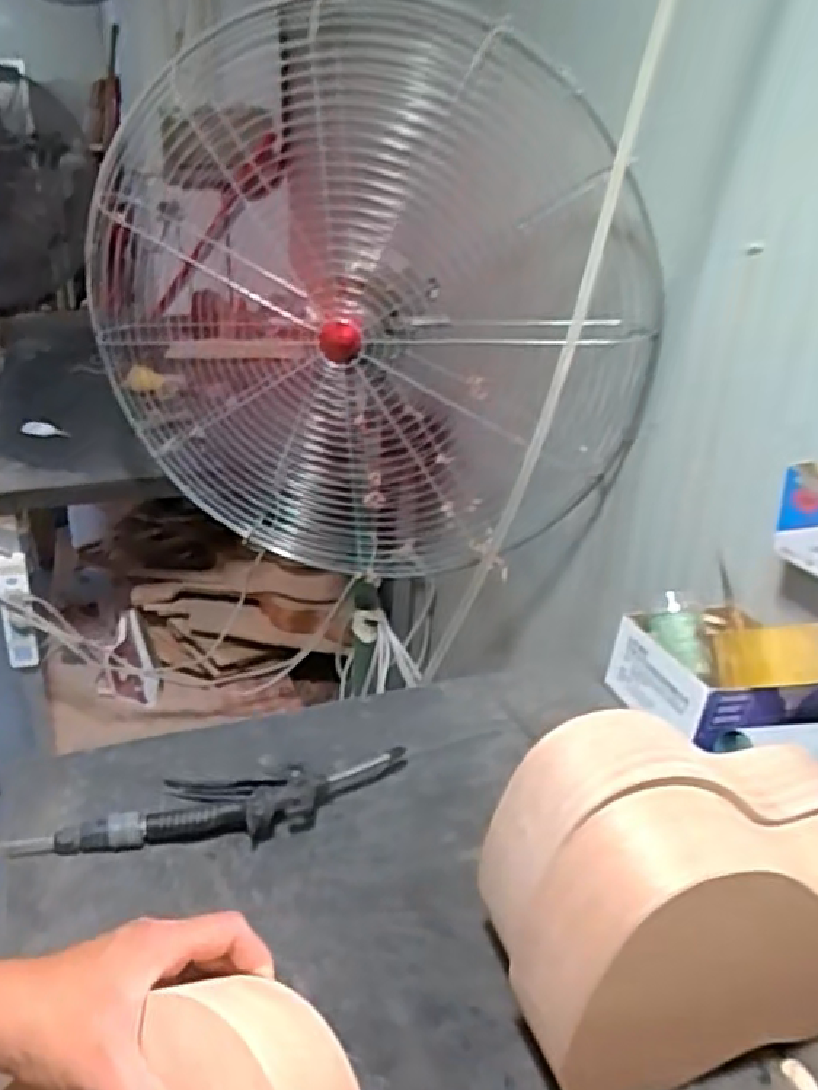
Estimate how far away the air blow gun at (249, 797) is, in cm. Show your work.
Edge pixels: (55, 833), (384, 777)
Actual span ≈ 30.4 cm
Span in the image = √((384 − 55)² + (833 − 777)²) = 334 px
Focal length ≈ 890 px
Distance from the camera = focal length × actual span / span in the image = 890 × 30.4 / 334 = 81.0 cm
